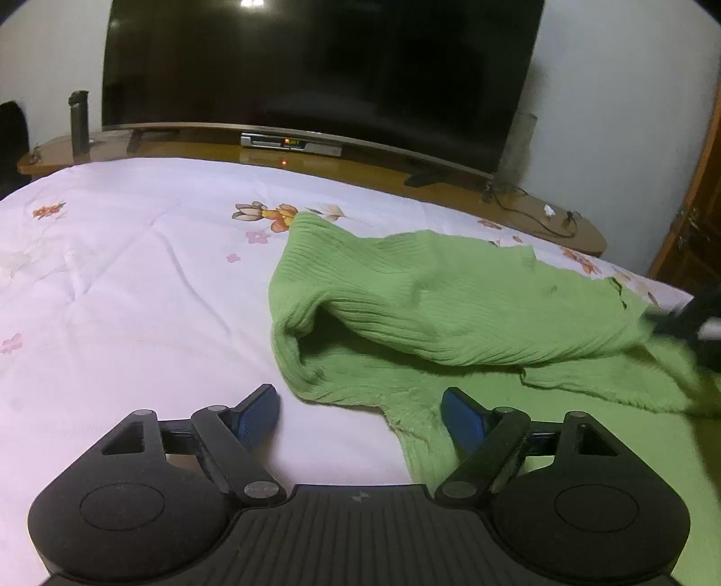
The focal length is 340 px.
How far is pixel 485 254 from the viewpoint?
311 millimetres

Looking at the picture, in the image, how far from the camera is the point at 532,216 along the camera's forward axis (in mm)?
821

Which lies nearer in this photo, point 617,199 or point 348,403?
point 348,403

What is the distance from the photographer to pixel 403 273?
221mm

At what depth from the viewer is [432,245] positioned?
0.289 m

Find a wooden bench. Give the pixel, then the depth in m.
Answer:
(451,174), 0.856 m

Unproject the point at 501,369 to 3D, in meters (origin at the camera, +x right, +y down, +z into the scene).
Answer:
(0.085, 0.036, 0.190)

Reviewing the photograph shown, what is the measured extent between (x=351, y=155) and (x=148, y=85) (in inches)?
25.75

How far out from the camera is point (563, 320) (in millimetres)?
236

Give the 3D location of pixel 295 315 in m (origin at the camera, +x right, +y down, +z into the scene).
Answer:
(-0.028, 0.003, 0.146)

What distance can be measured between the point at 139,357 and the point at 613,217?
150.6 centimetres

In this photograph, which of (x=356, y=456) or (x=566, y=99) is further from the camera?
(x=566, y=99)

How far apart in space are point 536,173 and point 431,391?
3.778 ft

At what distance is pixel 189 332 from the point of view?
16.6 centimetres

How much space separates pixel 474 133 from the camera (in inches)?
29.01

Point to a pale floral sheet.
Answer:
(135, 280)

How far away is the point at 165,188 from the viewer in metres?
0.299

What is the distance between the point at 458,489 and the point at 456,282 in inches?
7.65

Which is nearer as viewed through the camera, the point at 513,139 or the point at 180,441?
the point at 180,441
